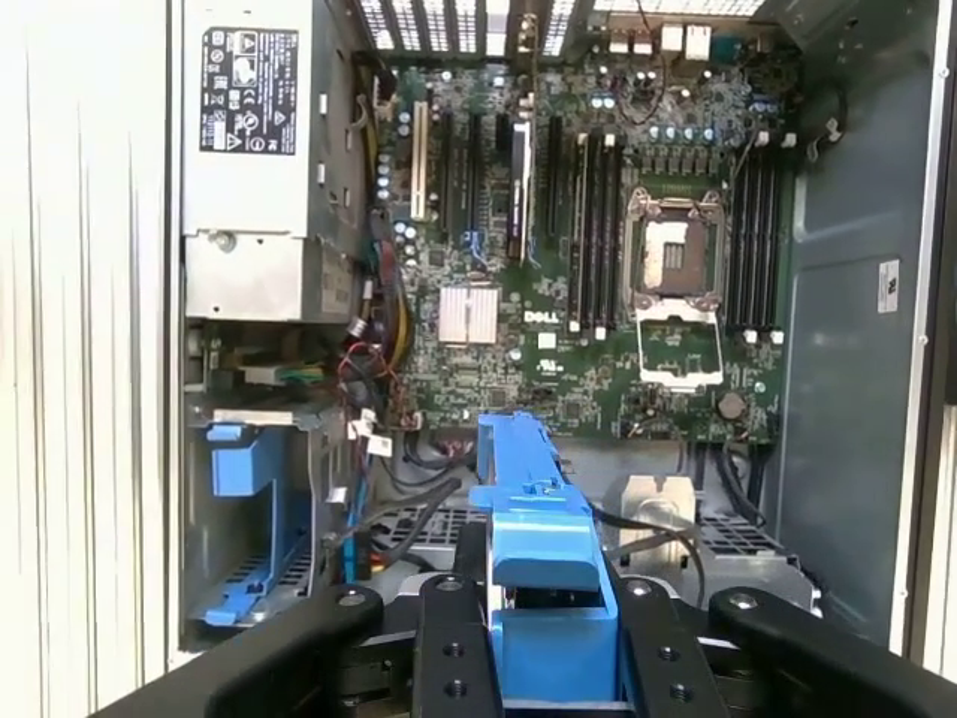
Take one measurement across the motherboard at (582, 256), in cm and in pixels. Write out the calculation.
True size: about 29.5 cm
Edge pixels: (580, 435), (586, 54)
Size in the image = sqrt((586 - 580)^2 + (435 - 54)^2) = 381 px
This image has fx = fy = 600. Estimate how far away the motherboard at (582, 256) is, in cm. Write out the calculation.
Distance from the camera = focal length * true size / size in the image = 600 * 29.5 / 381 = 46.5 cm
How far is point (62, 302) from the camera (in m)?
0.313
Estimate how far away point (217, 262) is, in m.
0.316
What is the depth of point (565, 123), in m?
0.455
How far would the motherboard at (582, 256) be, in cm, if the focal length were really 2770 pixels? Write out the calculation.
Distance from the camera = focal length * true size / size in the image = 2770 * 29.5 / 381 = 214.5 cm
